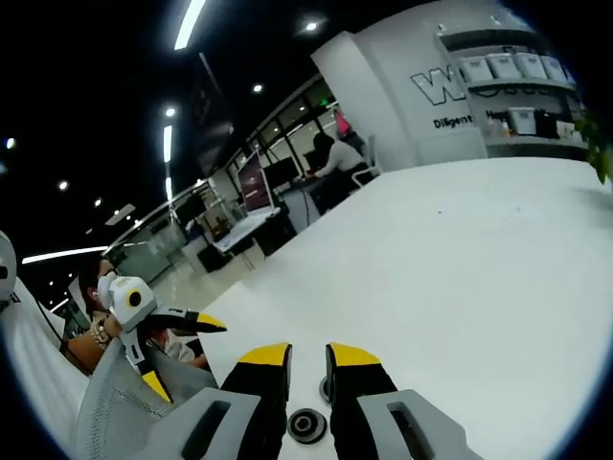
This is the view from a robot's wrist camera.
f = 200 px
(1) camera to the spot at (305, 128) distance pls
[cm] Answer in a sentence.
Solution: From the viewpoint of this photo, the spot at (305, 128) is 351.4 cm away.
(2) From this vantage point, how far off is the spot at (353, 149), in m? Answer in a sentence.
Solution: In camera coordinates, the spot at (353, 149) has a depth of 2.074 m.
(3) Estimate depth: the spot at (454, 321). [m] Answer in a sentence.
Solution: In camera coordinates, the spot at (454, 321) has a depth of 0.191 m.
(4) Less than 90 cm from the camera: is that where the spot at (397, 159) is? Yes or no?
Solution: no
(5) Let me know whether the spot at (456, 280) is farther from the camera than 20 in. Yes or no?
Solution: no
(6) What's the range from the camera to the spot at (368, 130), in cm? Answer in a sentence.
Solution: From the viewpoint of this photo, the spot at (368, 130) is 211.8 cm away.
